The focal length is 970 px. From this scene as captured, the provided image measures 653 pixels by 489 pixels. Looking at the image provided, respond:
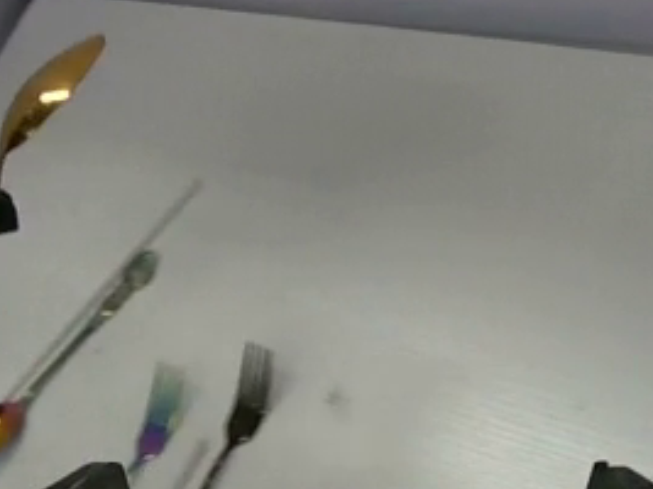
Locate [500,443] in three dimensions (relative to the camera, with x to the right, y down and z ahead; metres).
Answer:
(0.091, 0.105, 0.496)

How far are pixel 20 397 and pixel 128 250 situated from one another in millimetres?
127

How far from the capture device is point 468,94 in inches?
24.51

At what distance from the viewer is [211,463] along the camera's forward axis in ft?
1.873

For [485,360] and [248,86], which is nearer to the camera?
[485,360]

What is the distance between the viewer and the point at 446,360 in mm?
535

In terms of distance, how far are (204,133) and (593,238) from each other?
1.012ft

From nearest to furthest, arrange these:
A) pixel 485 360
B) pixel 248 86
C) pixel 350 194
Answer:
pixel 485 360 < pixel 350 194 < pixel 248 86

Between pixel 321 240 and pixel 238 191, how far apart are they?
0.086m

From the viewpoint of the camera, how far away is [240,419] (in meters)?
0.572

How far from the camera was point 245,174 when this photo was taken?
677 millimetres

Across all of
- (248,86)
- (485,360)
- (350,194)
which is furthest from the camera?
(248,86)

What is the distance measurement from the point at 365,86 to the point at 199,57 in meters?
0.160

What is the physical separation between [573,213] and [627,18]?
0.425 feet

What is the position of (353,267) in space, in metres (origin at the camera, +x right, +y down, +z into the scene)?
(0.017, 0.015, 0.596)

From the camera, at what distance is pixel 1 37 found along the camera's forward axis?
940mm

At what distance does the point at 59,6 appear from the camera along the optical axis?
0.884m

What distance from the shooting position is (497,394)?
0.511 meters

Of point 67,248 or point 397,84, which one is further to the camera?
point 67,248

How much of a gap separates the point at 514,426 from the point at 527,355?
41 millimetres

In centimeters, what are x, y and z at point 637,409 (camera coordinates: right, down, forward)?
(15.6, 8.3, 47.3)

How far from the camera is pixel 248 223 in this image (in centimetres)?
65.3

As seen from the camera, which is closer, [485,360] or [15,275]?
[485,360]
